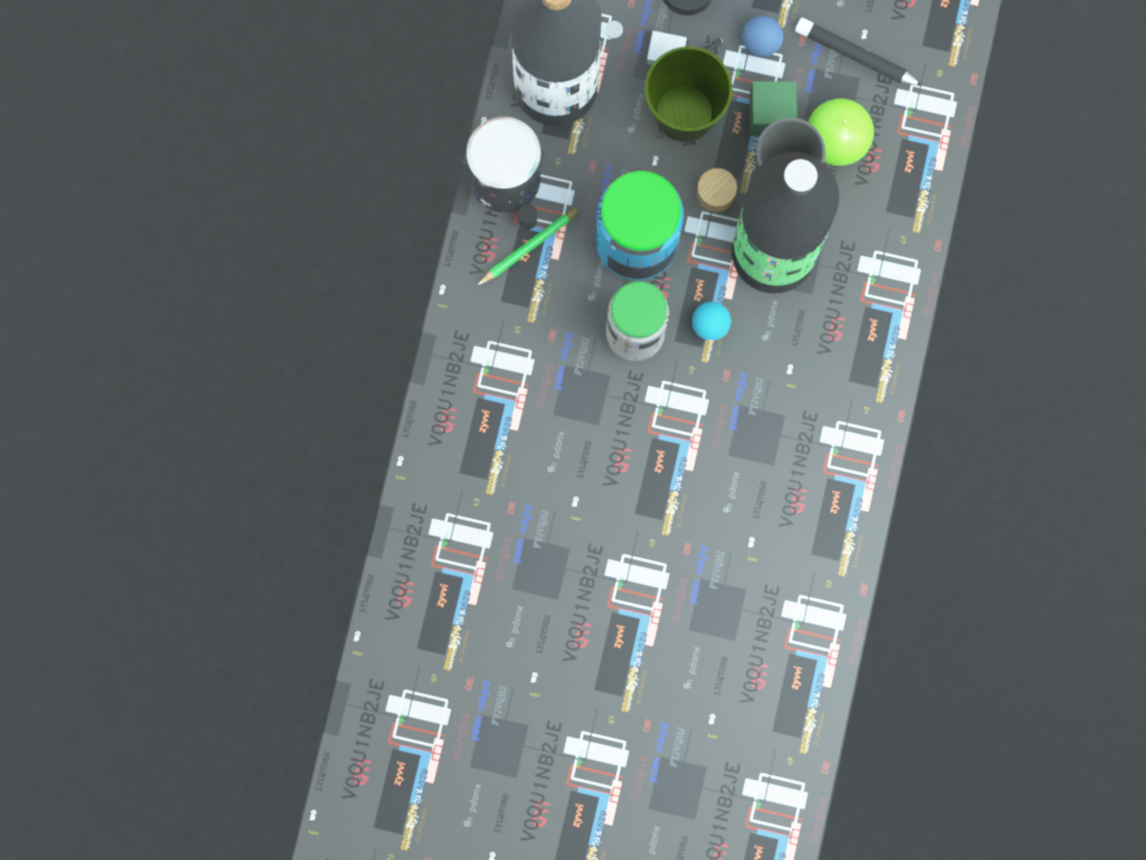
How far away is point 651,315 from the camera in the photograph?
2.688 meters

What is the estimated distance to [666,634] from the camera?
2.760m

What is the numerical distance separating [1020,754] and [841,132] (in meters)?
1.140

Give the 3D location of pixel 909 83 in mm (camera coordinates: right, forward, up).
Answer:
(353, 2848, 363)

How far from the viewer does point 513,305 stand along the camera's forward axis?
2.815 m

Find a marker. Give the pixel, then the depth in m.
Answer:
[855,53], 2.847 m

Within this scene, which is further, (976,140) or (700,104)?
(976,140)

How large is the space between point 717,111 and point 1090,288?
3.474 feet

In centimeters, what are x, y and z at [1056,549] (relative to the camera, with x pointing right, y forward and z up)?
(64.9, 364.2, -16.1)

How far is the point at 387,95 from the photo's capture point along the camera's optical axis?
3.738 metres

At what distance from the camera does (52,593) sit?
11.880 ft

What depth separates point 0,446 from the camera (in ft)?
11.986

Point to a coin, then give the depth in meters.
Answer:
(613, 30), 2.863 meters

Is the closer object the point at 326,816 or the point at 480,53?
the point at 326,816

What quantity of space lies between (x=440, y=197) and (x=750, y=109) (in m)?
0.942

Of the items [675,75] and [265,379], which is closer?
[675,75]

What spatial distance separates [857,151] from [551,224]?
1.063 feet

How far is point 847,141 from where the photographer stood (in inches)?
109.66

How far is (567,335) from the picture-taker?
9.219ft
